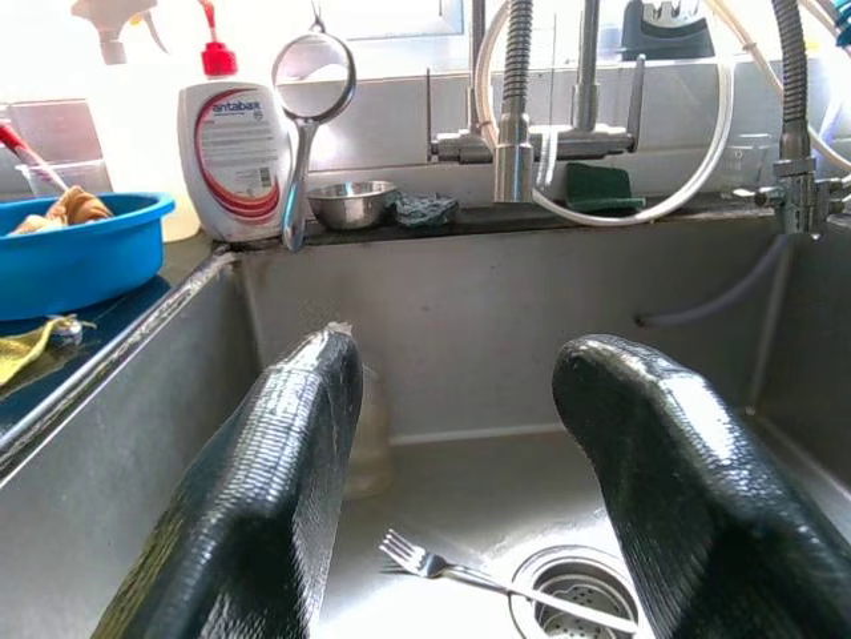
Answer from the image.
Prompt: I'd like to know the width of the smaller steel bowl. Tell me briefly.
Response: The smaller steel bowl: about 7.2 centimetres.

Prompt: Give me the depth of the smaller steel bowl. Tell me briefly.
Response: Close to 47.1 centimetres.

